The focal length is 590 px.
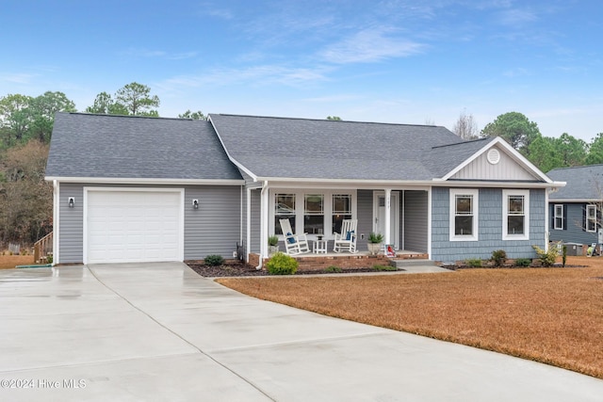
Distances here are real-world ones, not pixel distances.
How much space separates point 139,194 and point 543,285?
11.7m

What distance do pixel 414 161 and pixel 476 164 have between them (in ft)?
7.97

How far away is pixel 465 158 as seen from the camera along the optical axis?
1872 cm

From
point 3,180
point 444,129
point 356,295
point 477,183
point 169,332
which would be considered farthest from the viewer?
point 3,180

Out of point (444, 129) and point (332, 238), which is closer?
point (332, 238)

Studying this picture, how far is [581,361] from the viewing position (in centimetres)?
650

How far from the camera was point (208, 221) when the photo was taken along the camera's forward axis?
739 inches

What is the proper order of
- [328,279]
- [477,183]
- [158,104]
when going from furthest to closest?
[158,104], [477,183], [328,279]

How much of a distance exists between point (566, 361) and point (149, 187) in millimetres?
14009

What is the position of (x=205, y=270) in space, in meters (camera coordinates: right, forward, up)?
(-2.73, 16.78, -1.99)

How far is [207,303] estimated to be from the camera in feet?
35.3

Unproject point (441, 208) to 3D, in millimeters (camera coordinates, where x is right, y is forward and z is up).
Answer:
(4482, 18812, -241)

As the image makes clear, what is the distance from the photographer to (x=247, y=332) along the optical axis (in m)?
7.98

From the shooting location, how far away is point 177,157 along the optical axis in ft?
63.0

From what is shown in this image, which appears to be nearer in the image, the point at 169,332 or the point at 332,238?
the point at 169,332

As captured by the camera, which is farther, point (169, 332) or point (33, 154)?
point (33, 154)

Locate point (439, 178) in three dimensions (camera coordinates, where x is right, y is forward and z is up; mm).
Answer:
(4334, 18438, 710)

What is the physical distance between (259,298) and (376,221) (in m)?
9.08

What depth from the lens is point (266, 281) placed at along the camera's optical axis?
48.3 feet

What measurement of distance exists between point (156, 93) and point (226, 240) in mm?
31937

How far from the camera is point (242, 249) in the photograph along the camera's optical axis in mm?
18734

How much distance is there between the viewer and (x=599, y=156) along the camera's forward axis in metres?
55.3

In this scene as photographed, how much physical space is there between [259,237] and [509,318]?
9742 mm
